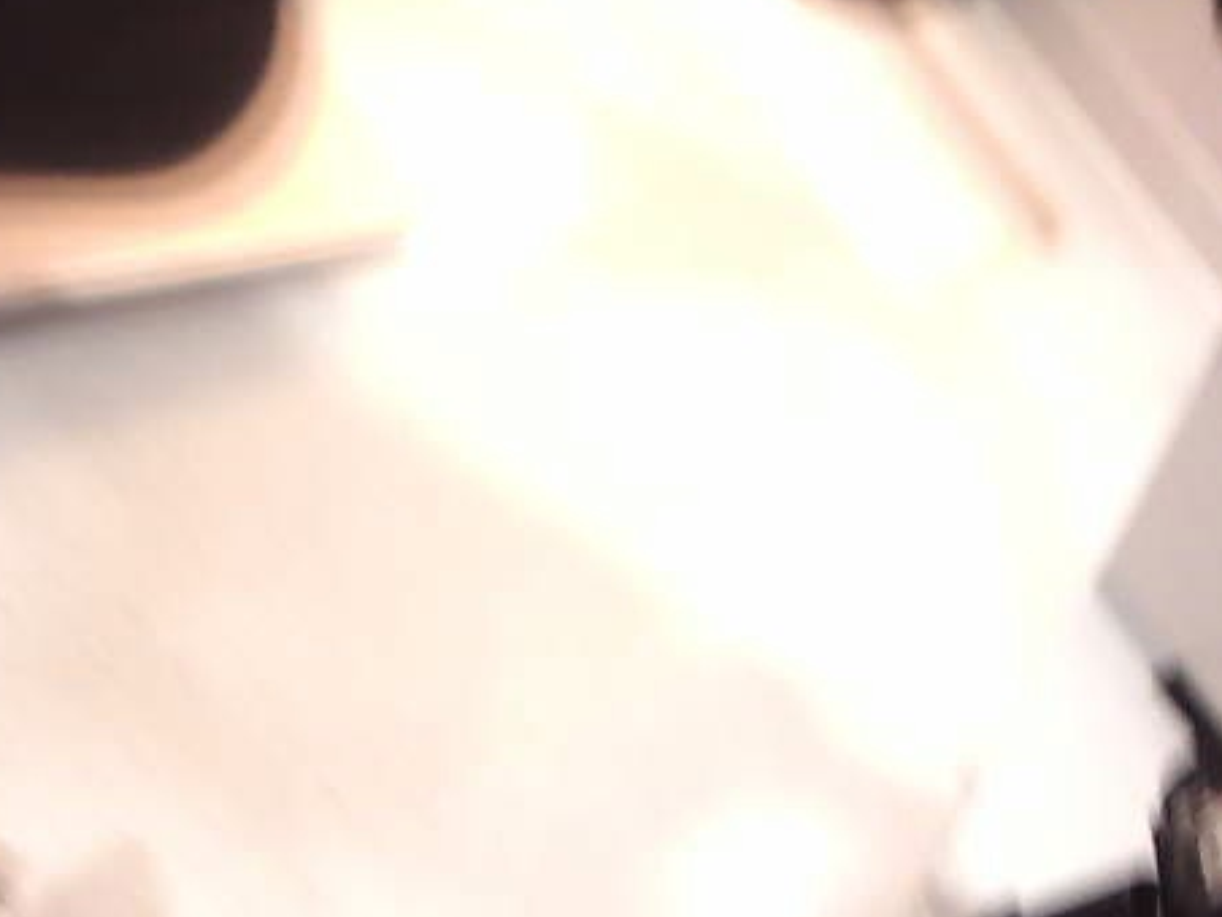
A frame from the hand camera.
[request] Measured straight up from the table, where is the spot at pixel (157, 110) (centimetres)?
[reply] 10.6 cm
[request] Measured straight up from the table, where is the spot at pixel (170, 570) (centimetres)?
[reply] 0.0 cm
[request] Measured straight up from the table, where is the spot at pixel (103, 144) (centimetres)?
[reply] 10.3 cm
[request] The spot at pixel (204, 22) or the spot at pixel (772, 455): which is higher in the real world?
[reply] the spot at pixel (204, 22)
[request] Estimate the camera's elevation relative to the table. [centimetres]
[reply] 16.1 cm
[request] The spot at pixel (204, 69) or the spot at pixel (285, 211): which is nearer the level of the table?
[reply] the spot at pixel (285, 211)
